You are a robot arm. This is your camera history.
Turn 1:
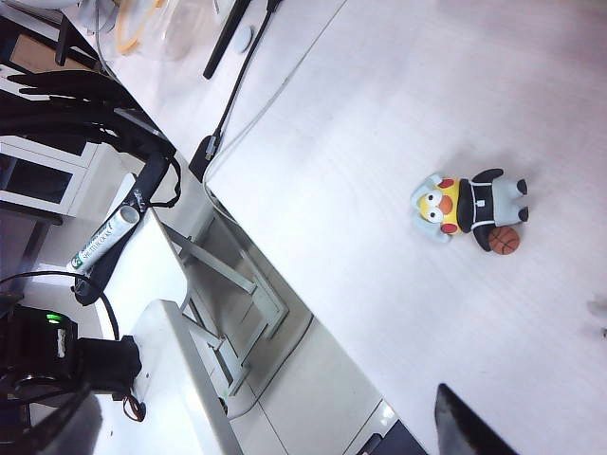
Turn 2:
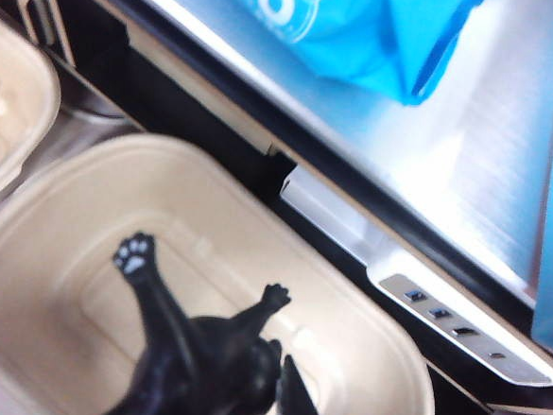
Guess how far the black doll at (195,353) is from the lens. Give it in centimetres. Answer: 10.8
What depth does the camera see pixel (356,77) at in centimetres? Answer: 12.2
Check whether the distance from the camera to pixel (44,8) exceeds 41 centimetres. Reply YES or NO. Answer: NO.
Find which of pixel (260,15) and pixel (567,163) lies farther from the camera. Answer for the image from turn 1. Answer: pixel (260,15)
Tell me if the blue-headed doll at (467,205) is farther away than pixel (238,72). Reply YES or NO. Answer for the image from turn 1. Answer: NO.
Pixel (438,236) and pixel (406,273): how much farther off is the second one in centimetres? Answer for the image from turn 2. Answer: 2.1
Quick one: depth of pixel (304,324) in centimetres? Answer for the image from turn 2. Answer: 21.9
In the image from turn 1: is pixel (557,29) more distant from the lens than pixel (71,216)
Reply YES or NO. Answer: NO.
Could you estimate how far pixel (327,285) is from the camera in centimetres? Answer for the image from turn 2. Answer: 19.3
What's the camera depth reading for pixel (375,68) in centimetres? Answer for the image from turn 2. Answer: 11.9
